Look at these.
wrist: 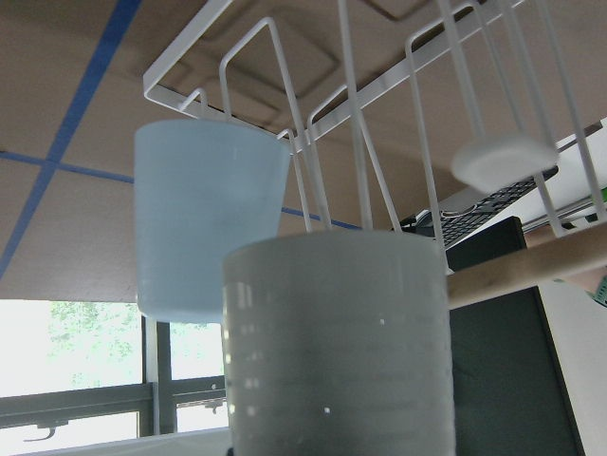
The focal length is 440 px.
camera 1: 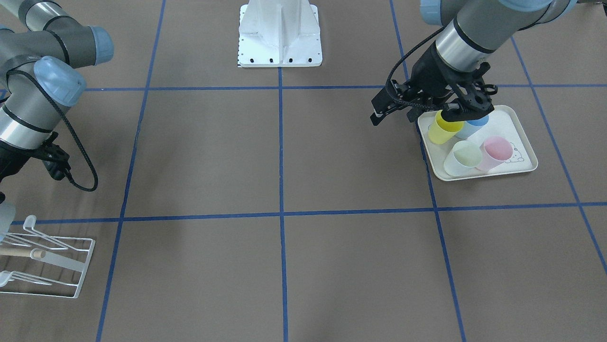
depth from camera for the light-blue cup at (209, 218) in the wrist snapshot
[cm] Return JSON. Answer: {"value_cm": 18.1}
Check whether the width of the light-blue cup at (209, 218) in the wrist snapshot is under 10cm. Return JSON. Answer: {"value": true}
